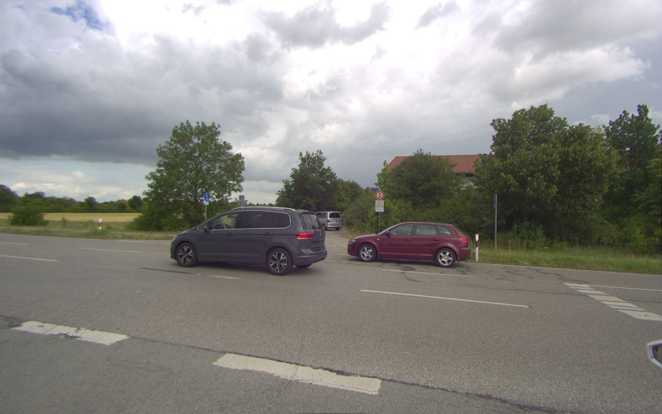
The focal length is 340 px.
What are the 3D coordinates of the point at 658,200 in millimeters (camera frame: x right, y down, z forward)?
(21093, -579, 22077)

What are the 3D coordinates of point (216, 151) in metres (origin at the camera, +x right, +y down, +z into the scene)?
(-9.41, -4.43, 27.14)

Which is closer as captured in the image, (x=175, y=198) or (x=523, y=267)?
(x=523, y=267)

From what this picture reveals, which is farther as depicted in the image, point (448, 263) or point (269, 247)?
point (448, 263)

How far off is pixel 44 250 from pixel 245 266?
743cm

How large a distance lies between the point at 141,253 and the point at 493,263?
468 inches

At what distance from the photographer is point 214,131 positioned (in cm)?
2783

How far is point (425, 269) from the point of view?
9598 millimetres

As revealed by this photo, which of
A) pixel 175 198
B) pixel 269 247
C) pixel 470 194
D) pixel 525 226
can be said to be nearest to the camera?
pixel 269 247

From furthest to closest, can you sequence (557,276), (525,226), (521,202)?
(525,226)
(521,202)
(557,276)

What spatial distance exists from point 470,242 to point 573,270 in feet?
10.6

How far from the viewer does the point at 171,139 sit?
1081 inches

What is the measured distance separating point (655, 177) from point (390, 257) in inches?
719

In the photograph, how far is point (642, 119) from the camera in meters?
23.4

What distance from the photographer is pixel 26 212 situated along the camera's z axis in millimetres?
31126

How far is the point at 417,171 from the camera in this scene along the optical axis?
28177 millimetres

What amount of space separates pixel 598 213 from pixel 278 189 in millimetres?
32501

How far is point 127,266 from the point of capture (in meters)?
8.53

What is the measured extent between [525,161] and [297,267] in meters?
15.8

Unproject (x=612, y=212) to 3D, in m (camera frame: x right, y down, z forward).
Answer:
(20.18, 0.20, 24.59)

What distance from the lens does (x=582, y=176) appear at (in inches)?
727

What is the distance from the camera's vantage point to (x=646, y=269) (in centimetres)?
1128

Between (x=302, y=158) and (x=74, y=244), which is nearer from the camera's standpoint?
(x=74, y=244)
